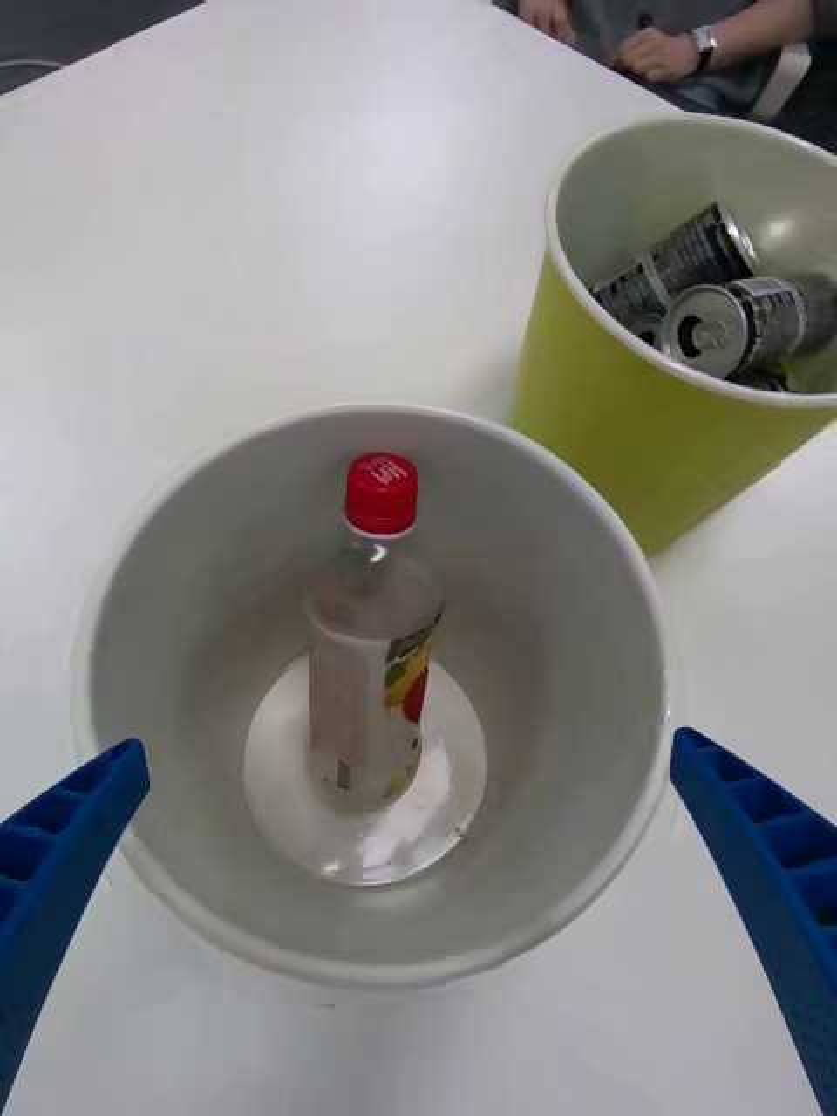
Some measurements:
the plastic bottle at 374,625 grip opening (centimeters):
5.7
